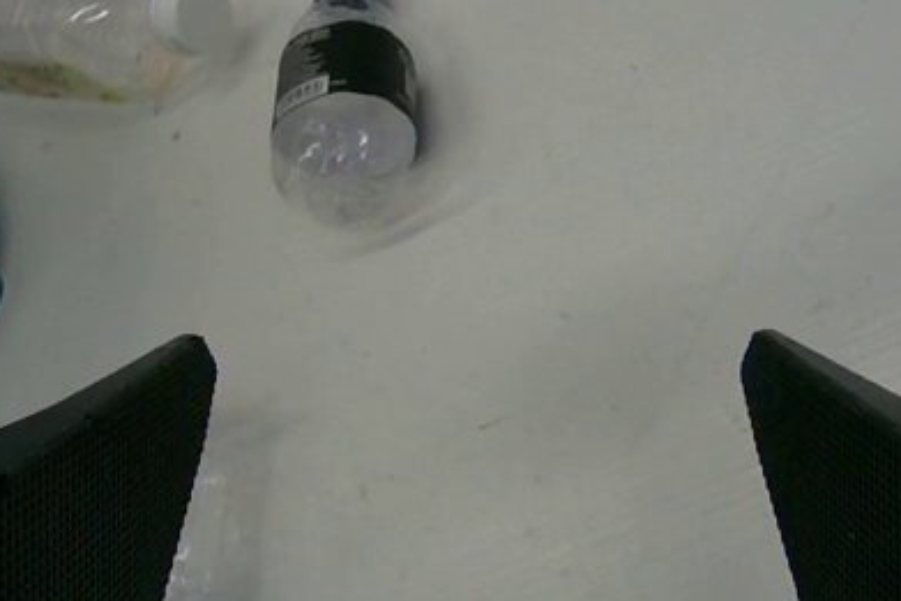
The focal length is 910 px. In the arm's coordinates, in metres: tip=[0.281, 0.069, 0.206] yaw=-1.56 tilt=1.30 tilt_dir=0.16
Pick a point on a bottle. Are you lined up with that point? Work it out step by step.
Bottle: at (346, 107)
Where the gripper would land, going straight down: (747, 472)
Gap right in the picture ≈ -0.132 m
Gap up in the picture ≈ 0.144 m
Picture right, in the arm's axes = (cos(yaw), sin(yaw)) = (cos(-1.56), sin(-1.56)) = (0.011, -1.000)
Picture up, in the arm's axes = (-sin(yaw), cos(yaw)) = (1.000, 0.011)
Move = gap right × picture right + gap up × picture up = -0.132 × (0.011, -1.000) + 0.144 × (1.000, 0.011) = (0.143, 0.134) m
Target = tip + move = (0.281, 0.069) + (0.143, 0.134) = (0.424, 0.203) m
Distance to move = √(0.143² + 0.134²) = 0.196 m
Lined up (within 0.02 m)? 0.196 ≥ 0.02, so no
